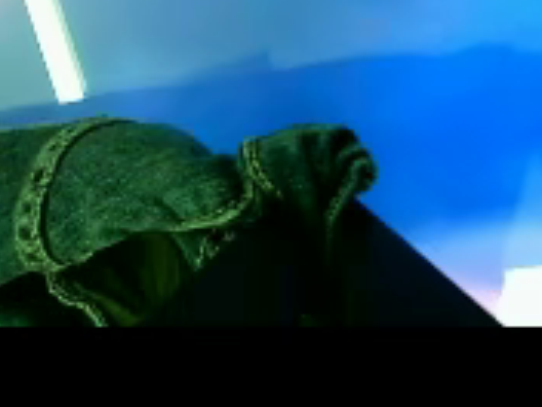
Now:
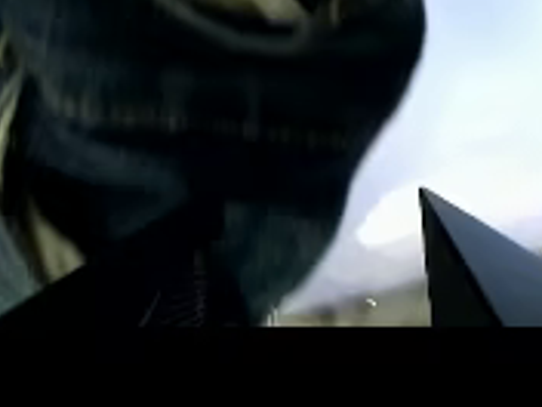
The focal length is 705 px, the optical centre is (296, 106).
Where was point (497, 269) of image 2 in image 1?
on the gripper
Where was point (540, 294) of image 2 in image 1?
on the gripper
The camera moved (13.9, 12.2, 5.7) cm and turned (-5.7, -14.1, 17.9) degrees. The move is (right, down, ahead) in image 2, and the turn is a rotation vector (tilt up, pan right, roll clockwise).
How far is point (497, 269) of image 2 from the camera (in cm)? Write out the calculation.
Match in image 1: it moves with the camera, so can't triangulate
Depth by eye ≈ 15.3 cm
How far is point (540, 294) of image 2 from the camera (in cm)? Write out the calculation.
Match in image 1: it moves with the camera, so can't triangulate
Depth by eye ≈ 14.3 cm
